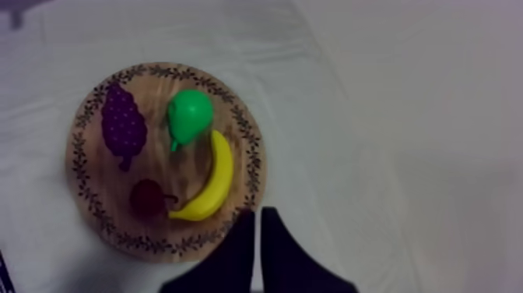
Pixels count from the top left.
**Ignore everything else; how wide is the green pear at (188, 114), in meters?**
0.063

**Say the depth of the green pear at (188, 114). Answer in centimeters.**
40.6

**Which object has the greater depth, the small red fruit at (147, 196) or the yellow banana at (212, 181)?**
yellow banana

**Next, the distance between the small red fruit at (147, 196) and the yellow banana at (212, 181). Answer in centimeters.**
9.5

